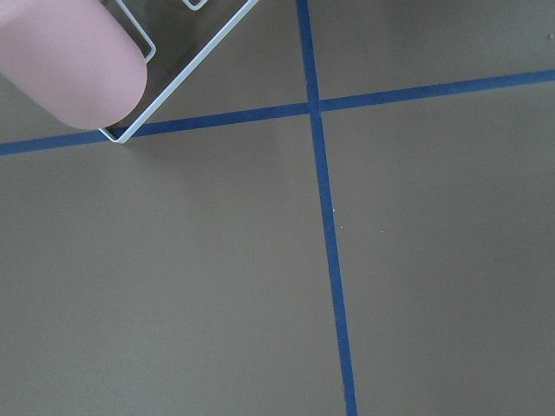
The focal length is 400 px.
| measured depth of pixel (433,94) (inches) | 14 |
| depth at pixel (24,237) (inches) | 14 |
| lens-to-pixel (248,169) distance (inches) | 14 |
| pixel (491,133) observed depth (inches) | 14 |
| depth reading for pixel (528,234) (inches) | 14 |
